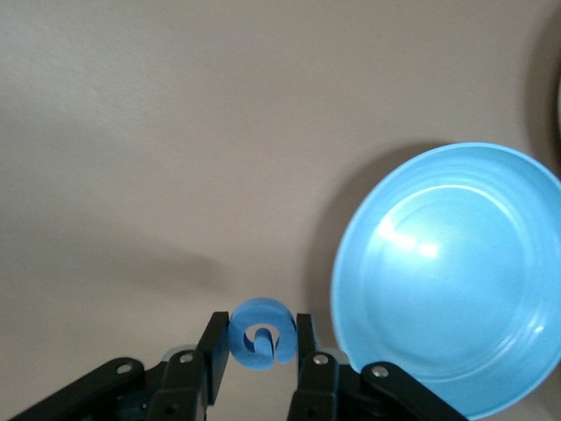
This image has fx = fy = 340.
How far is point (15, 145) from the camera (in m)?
0.20
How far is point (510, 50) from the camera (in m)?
0.25
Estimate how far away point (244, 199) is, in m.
0.23
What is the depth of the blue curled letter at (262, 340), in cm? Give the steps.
True span ≈ 3.3 cm
Edges: (262, 297), (262, 369)
Apparent span = 369 - 297 = 72 px
Depth = focal length × true span / apparent span = 340 × 3.3 / 72 = 15.6 cm
